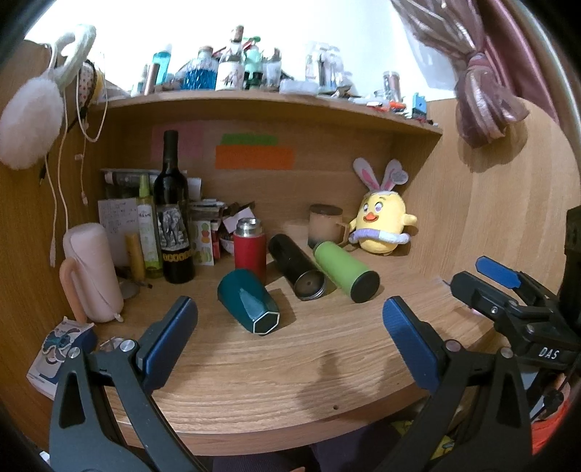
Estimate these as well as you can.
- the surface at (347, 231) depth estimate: 55.3 centimetres
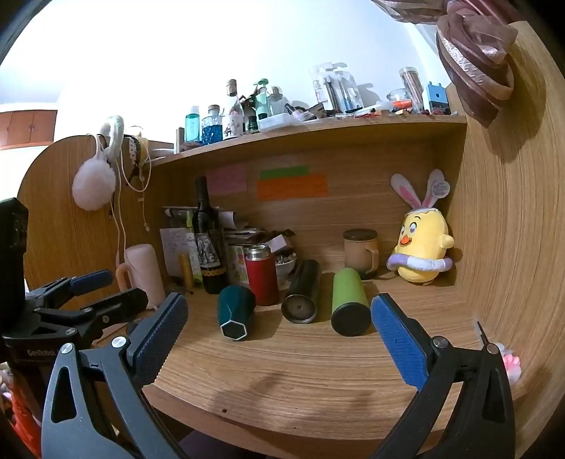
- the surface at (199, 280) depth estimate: 57.0 centimetres
